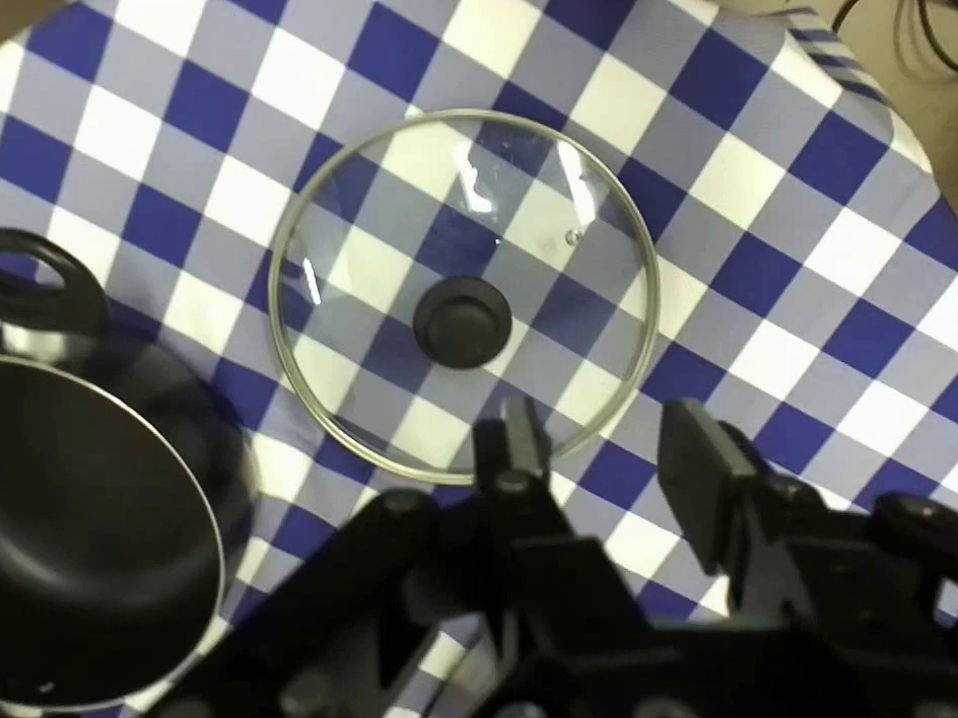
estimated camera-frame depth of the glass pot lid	489 millimeters
